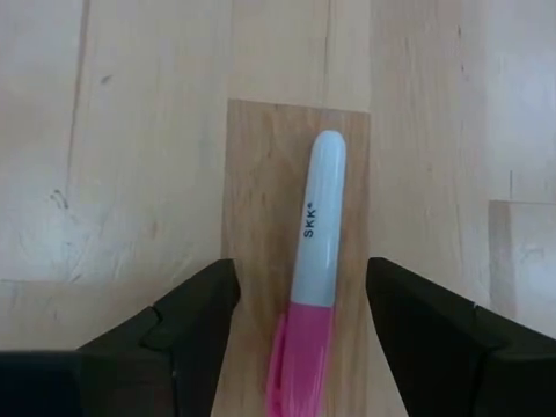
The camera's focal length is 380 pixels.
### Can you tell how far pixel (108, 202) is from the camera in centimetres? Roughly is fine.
10 cm.

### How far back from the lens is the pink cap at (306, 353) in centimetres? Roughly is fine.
9 cm.

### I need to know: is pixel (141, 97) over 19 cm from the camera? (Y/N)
N.

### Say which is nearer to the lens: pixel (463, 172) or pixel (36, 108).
Pixel (36, 108).

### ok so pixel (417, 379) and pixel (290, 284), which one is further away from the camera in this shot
Pixel (290, 284).

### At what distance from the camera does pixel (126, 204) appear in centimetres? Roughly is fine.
10 cm.

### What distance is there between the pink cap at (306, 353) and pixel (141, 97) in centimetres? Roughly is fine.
8 cm.

